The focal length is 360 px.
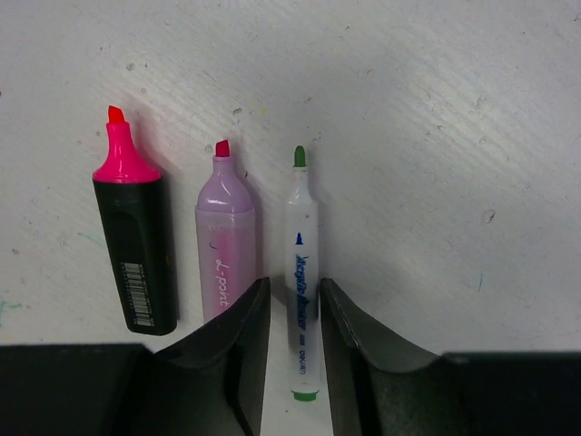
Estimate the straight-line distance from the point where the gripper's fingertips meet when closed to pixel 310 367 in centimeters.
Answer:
4.6

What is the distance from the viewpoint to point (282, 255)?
149 mm

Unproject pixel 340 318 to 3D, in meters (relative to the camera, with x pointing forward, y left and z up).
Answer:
(0.096, -0.012, -0.025)

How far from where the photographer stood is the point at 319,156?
13.2cm

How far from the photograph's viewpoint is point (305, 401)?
0.175 m

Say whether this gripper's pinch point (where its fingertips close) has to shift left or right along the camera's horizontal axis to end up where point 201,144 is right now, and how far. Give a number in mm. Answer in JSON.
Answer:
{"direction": "left", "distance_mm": 36}

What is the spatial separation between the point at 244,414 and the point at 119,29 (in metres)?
0.133

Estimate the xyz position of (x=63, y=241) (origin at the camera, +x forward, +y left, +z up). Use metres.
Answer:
(0.165, 0.109, -0.008)

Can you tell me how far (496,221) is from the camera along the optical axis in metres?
0.130

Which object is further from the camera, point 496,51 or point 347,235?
point 347,235

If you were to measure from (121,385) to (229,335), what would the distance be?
0.053 metres

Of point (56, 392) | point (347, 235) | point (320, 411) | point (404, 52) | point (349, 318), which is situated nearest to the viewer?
point (56, 392)

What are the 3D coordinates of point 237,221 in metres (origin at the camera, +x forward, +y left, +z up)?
(0.136, 0.023, 0.001)

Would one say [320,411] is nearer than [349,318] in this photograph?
No

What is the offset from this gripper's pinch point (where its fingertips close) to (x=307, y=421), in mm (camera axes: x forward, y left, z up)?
(31, -6, -83)

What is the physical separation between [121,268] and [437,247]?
128 mm

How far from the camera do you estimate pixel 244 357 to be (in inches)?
2.94

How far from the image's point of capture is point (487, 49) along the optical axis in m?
0.112

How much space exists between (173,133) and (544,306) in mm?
160

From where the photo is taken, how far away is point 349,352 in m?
0.071

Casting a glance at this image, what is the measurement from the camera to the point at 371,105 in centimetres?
12.3

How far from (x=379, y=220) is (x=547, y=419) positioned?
4.31 inches

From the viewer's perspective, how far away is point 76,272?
0.170 metres

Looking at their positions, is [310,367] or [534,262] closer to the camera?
[534,262]

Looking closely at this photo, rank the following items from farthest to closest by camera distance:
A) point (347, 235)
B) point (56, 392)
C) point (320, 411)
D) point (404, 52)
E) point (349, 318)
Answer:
point (320, 411)
point (347, 235)
point (404, 52)
point (349, 318)
point (56, 392)

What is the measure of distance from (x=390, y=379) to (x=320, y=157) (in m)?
0.099

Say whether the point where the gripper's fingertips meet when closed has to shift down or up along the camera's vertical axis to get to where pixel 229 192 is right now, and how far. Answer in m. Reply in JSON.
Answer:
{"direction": "up", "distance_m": 0.030}
